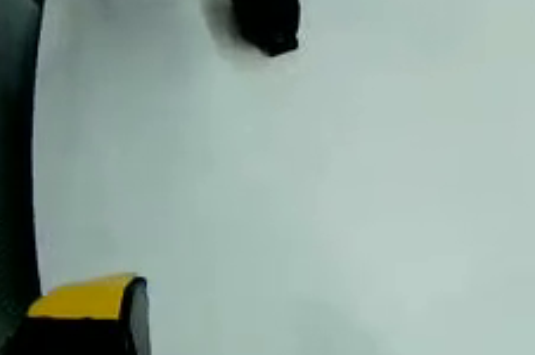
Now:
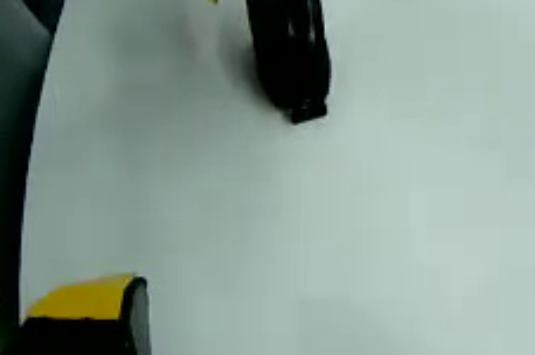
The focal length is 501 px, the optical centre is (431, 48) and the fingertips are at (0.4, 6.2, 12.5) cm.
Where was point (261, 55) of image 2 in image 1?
[240, 5]
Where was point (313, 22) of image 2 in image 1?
out of view
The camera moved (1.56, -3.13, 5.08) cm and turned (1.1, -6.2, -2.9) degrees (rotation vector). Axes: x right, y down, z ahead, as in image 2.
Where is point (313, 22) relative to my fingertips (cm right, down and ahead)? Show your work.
Match in image 1: out of view, so can't triangulate
Depth by eye ≈ 29.9 cm
Right of the camera ≈ -7.2 cm
Down from the camera ≈ -1.6 cm
From the fingertips = (right, down, depth) − fingertips = (-7.2, -1.6, 29.9) − (0.4, 6.2, 12.5) = (-7.6, -7.8, 17.4) cm
Is that point where the fingertips would close? no
